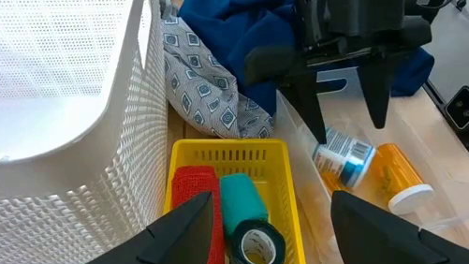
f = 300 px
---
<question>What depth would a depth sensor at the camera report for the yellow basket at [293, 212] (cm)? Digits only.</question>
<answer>25.6</answer>
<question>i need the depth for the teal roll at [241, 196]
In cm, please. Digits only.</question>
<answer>28.2</answer>
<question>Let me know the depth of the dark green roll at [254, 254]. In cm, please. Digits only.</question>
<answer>25.2</answer>
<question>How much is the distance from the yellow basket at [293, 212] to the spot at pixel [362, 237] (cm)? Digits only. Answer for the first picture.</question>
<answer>18.2</answer>
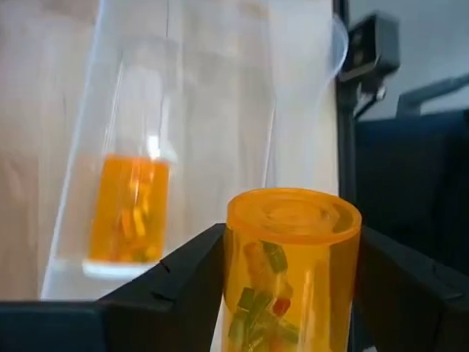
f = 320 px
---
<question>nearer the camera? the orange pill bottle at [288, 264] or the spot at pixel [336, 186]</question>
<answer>orange pill bottle at [288, 264]</answer>
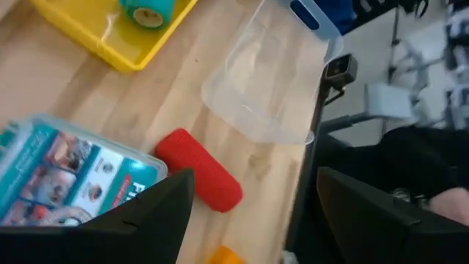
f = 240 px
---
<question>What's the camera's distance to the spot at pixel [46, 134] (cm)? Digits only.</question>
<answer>17.5</answer>
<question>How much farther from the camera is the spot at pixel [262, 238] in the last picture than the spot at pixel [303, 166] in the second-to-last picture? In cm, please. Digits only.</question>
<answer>4.7</answer>
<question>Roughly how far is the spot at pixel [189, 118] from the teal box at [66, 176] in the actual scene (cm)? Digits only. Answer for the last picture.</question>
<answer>14.0</answer>
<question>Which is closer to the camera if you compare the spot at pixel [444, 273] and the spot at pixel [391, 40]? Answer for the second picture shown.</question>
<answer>spot at pixel [444, 273]</answer>
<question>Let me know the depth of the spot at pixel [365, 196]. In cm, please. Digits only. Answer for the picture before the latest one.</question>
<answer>30.1</answer>
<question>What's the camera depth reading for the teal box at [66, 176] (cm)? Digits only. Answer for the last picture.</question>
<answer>17.7</answer>
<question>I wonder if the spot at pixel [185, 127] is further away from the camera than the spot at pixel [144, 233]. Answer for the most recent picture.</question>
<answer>yes</answer>
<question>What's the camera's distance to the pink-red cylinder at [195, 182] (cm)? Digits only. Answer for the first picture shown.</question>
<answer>26.6</answer>
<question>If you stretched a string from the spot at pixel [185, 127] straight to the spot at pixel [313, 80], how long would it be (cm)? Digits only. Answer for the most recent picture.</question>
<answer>26.0</answer>
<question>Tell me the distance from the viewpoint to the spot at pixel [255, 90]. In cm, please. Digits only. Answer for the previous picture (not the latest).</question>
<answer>25.9</answer>
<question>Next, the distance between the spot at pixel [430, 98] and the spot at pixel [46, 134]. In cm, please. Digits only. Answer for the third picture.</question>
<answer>335.9</answer>
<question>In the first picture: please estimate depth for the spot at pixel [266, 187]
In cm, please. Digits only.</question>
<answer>33.4</answer>
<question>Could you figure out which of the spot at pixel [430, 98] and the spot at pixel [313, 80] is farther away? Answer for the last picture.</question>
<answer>spot at pixel [430, 98]</answer>
